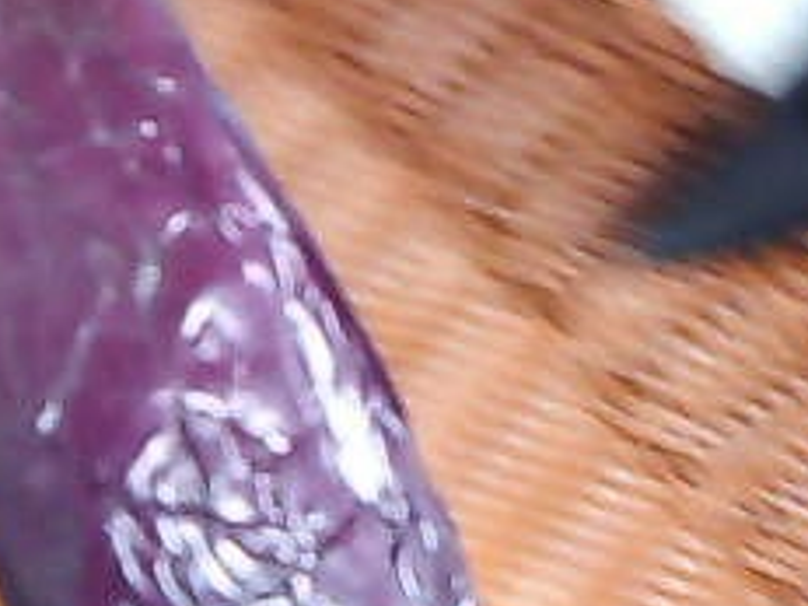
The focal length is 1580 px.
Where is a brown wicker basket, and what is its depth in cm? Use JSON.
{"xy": [753, 506], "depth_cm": 37.4}
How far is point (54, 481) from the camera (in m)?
0.115
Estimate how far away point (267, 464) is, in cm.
11.6
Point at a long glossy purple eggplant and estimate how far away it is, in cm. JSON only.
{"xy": [194, 506], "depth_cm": 11.4}
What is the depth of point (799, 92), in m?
0.264
